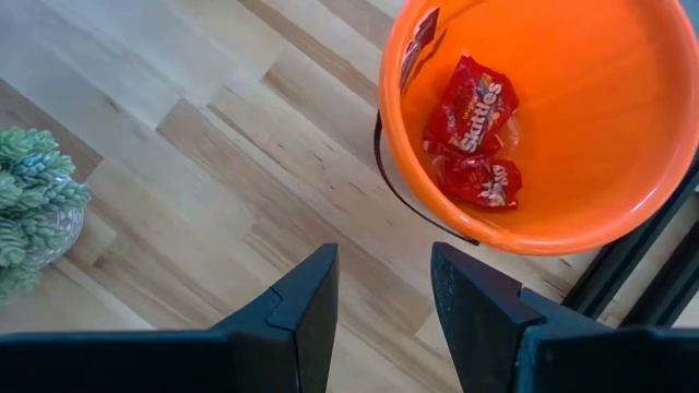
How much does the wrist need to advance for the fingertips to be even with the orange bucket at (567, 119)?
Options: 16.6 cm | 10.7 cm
16.6 cm
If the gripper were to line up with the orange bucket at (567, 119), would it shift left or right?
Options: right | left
right
